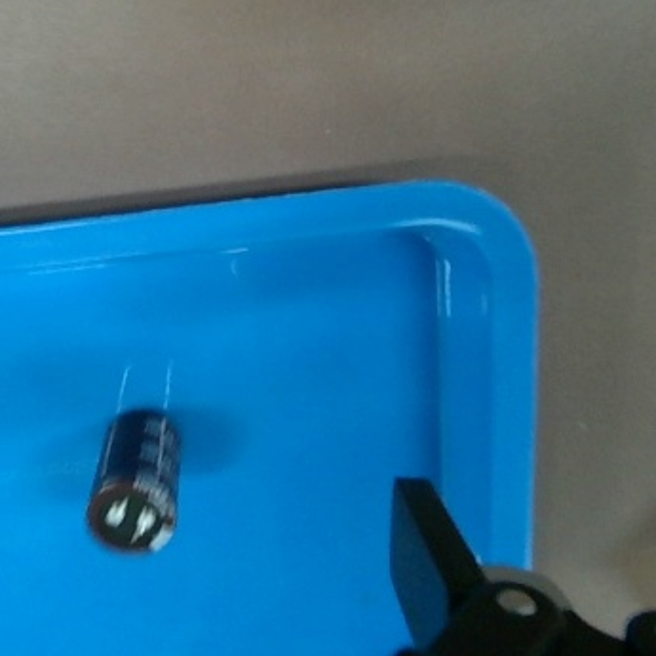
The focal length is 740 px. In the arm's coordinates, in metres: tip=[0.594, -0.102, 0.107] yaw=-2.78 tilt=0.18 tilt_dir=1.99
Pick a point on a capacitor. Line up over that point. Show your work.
Capacitor: at (132, 506)
Going straight down, the gripper lands at: (189, 327)
Error right in the picture ~ -0.019 m
Error up in the picture ~ -0.042 m
Picture right, in the arm's axes = (cos(yaw), sin(yaw)) = (cos(-2.78), sin(-2.78)) = (-0.935, -0.354)
Picture up, in the arm's axes = (-sin(yaw), cos(yaw)) = (0.354, -0.935)
Move = error right * picture right + error up * picture up = -0.019 * (-0.935, -0.354) + (-0.042) * (0.354, -0.935) = (0.003, 0.046) m
New position = tip + move = (0.594, -0.102) + (0.003, 0.046) = (0.597, -0.056) m
Length of the move = sqrt(0.003**2 + 0.046**2) = 0.046 m
Lined up already (within 0.02 m)? 0.046 >= 0.02, so no
